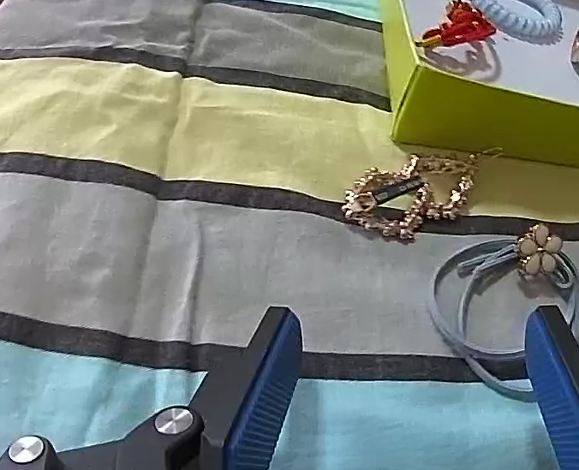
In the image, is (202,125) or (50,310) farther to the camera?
(202,125)

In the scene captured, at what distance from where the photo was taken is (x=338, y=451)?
0.125 metres

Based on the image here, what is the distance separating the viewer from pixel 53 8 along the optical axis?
0.643 feet

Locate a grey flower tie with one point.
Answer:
(510, 294)

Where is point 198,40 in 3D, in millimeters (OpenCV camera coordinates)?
(-38, -74, 195)

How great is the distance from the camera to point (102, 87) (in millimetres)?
174

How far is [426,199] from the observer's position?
17.0 cm

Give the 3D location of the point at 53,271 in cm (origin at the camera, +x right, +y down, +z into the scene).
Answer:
(-6.8, 1.2, 13.9)

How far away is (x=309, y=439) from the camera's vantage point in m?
0.127

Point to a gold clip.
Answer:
[411, 195]

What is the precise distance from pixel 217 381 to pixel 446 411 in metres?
0.070

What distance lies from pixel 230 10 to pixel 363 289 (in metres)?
0.133

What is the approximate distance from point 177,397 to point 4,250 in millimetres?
66

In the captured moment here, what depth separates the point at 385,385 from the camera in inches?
5.39

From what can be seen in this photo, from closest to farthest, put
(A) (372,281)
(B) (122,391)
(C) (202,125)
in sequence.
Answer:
(B) (122,391), (A) (372,281), (C) (202,125)

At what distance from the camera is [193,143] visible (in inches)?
6.70

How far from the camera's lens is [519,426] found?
0.433 ft

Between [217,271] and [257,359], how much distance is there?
0.052 m

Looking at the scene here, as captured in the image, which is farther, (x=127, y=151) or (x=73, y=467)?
(x=127, y=151)
